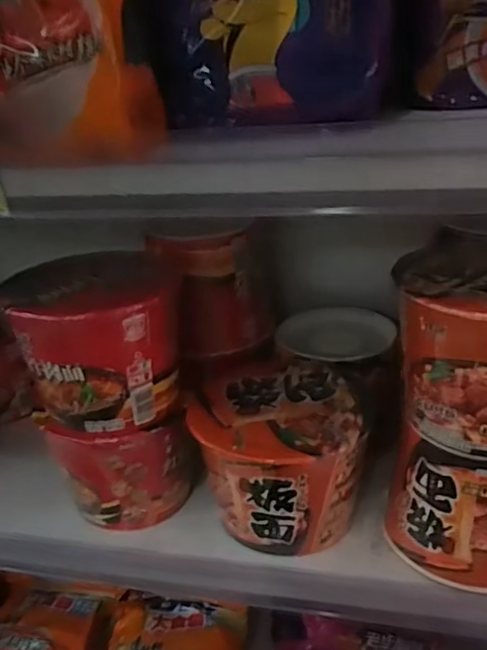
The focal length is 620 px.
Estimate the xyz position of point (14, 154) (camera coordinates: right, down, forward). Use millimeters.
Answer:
(-127, -92, 364)

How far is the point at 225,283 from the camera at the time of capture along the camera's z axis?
1.876 ft

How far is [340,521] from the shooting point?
475 mm

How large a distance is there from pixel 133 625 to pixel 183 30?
58.7cm

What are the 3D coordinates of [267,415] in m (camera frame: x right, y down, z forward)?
(0.019, 0.072, 0.477)

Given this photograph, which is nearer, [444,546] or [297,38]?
[297,38]

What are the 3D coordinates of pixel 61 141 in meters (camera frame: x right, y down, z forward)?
(-0.099, -0.097, 0.358)

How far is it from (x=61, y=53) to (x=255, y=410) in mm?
273

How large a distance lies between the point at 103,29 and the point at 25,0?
1.47 inches

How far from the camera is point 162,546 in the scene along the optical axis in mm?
516

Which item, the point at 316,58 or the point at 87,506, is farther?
the point at 87,506

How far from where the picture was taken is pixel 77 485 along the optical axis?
0.513 meters

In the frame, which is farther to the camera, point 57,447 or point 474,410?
point 57,447

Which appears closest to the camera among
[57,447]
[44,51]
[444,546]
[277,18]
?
[44,51]

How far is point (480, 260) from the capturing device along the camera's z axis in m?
0.427

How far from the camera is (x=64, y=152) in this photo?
36.4 centimetres

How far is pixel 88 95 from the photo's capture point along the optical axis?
1.112 ft

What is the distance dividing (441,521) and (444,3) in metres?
0.338

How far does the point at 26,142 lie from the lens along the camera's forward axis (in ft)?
1.182

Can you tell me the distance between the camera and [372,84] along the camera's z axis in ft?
1.296

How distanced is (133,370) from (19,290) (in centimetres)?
9.6

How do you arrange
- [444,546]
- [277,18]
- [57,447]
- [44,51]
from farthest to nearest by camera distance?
[57,447] > [444,546] > [277,18] > [44,51]

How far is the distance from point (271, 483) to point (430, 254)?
200 mm
